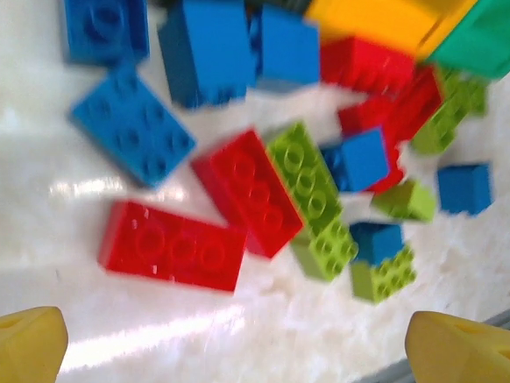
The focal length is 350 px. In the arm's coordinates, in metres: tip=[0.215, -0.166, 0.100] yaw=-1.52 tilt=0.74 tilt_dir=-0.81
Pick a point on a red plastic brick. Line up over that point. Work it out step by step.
Red plastic brick: at (237, 175)
Where the gripper would land: (149, 280)
Offset right in the picture ≈ 0.045 m
Offset up in the picture ≈ 0.047 m
Picture right, in the arm's axes = (cos(yaw), sin(yaw)) = (cos(-1.52), sin(-1.52)) = (0.051, -0.999)
Picture up, in the arm's axes = (-sin(yaw), cos(yaw)) = (0.999, 0.051)
Move = offset right × picture right + offset up × picture up = 0.045 × (0.051, -0.999) + 0.047 × (0.999, 0.051) = (0.049, -0.043) m
Target = tip + move = (0.215, -0.166) + (0.049, -0.043) = (0.264, -0.209) m
Length of the move = √(0.049² + (-0.043)²) = 0.065 m
Lined up to begin with (within 0.02 m)? 0.065 ≥ 0.02, so no
